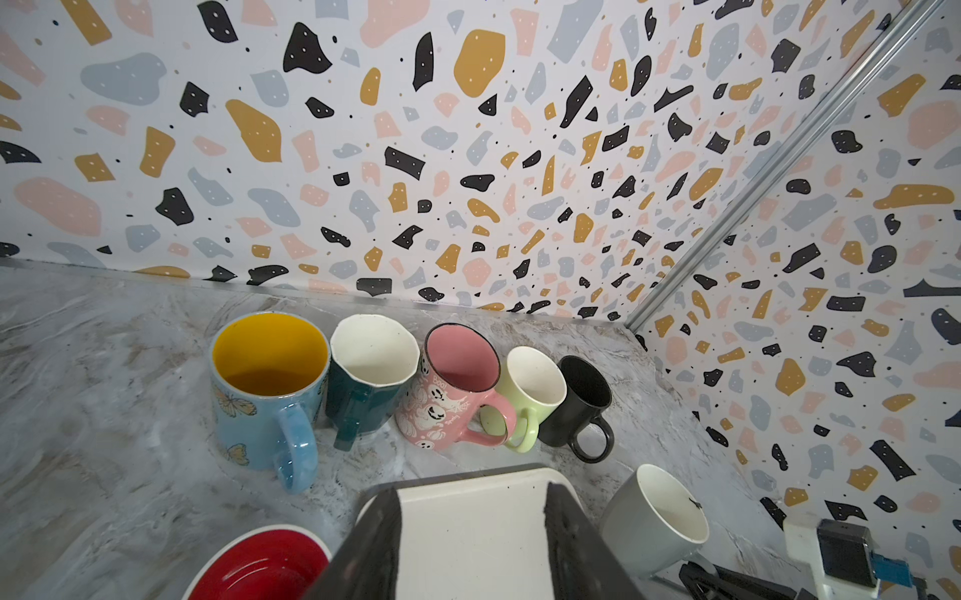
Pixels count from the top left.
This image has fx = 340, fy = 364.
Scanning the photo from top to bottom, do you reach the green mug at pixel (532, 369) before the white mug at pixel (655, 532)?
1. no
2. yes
2. yes
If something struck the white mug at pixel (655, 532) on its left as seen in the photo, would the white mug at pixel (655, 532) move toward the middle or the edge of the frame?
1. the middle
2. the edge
2. the edge
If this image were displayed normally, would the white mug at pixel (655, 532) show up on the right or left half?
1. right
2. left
1. right
